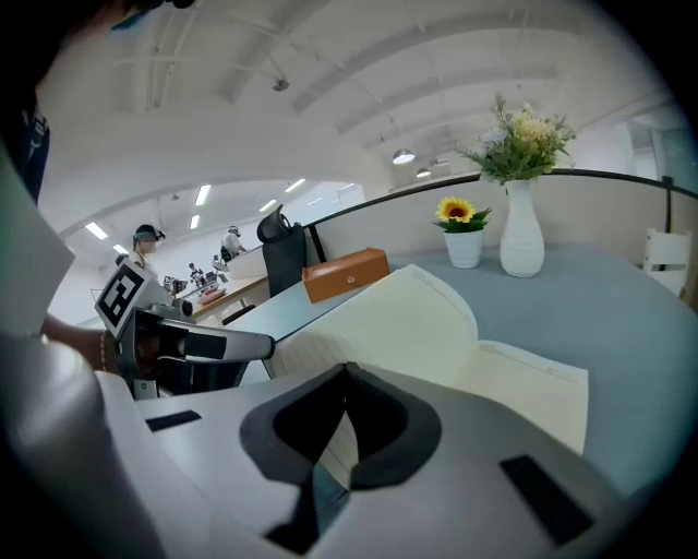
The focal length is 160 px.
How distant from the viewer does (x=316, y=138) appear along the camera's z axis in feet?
9.336

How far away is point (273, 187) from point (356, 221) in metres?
4.621

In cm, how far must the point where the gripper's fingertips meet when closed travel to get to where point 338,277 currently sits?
34.8

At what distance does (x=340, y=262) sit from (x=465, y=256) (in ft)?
1.149

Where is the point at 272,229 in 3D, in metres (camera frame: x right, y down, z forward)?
(-0.445, -0.313, 0.899)

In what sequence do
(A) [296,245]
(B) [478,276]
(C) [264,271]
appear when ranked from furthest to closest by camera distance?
(C) [264,271]
(A) [296,245]
(B) [478,276]

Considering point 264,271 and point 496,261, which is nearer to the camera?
point 496,261

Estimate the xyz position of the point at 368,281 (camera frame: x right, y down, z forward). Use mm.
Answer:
(59, -5, 466)

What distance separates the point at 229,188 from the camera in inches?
129.54

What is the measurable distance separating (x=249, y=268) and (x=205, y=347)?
1633mm

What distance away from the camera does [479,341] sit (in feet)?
0.549

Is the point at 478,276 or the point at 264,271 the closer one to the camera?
the point at 478,276

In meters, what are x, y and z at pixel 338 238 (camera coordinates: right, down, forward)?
(-0.046, -0.230, 0.841)

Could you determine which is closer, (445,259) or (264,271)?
(445,259)

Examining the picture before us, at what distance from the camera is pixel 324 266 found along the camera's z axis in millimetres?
519

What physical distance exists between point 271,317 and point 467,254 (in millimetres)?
559

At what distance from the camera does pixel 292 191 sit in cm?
452.2

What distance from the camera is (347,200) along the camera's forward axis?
4840 millimetres

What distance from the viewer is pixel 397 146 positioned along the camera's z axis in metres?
3.889

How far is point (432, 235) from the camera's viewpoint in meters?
0.587

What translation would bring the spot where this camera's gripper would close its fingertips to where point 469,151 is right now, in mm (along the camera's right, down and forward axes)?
(247, -312, 121)

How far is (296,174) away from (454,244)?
333.8cm

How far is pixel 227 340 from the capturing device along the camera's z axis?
0.118 m

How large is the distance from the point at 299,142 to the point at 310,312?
3.677 m

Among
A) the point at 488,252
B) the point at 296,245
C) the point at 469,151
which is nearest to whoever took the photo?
the point at 469,151

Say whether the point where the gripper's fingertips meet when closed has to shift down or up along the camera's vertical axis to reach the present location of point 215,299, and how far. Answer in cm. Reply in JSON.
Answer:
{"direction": "down", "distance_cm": 6.6}

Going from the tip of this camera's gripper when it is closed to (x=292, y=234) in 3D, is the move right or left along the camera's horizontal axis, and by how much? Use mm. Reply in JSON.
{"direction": "left", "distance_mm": 287}
